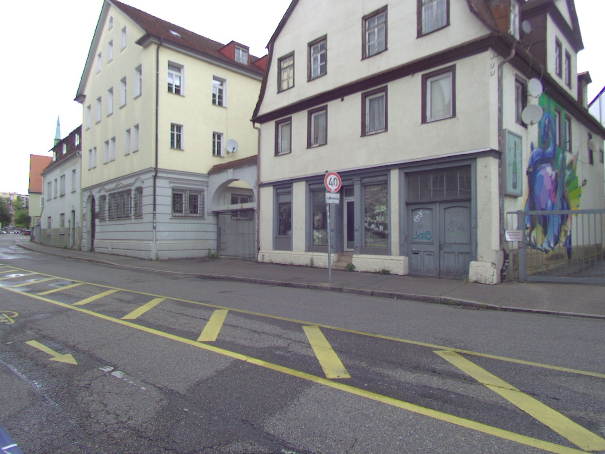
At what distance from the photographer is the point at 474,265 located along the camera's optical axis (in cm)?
1098

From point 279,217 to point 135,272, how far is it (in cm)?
650

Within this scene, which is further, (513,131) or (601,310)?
(513,131)

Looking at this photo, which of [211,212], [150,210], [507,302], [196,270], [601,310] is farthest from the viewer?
[211,212]

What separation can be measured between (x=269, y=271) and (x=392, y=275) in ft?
14.5

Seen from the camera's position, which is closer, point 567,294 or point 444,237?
point 567,294

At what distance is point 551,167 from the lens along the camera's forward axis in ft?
48.3

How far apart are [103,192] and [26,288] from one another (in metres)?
15.3

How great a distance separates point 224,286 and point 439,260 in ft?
21.8

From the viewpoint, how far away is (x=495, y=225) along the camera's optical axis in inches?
429

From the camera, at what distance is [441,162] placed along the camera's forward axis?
465 inches

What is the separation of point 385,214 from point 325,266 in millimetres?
3063

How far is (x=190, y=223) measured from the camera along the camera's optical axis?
2003 centimetres

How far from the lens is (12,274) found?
1324cm

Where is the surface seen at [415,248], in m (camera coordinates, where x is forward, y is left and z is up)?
(12.60, -3.67, -0.68)

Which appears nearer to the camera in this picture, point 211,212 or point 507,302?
point 507,302

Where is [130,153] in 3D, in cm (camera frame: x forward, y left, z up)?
(2013, 946, 392)

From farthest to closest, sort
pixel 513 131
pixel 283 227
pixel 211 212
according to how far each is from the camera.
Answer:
1. pixel 211 212
2. pixel 283 227
3. pixel 513 131

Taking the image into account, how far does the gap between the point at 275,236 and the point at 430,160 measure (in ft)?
24.7

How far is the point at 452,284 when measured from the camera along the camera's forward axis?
10.7m

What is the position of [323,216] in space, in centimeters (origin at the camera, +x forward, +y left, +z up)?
(1518, -82, 40)

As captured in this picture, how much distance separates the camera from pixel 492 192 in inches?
426

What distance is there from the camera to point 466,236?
37.8 ft
